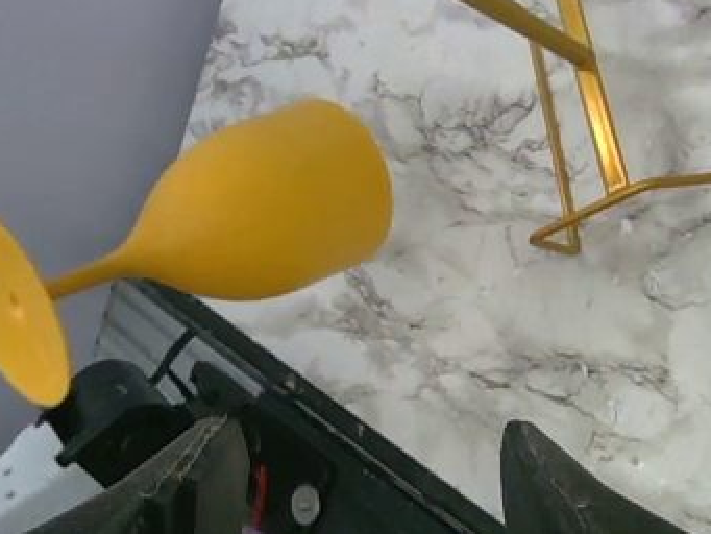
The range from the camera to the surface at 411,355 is 51.8 centimeters.
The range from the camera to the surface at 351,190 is 35.2 centimeters.
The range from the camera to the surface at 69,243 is 80.4 centimeters.
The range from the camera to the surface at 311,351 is 59.5 centimeters.
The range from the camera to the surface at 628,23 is 43.6 centimeters.
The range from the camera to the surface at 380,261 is 55.4 centimeters.
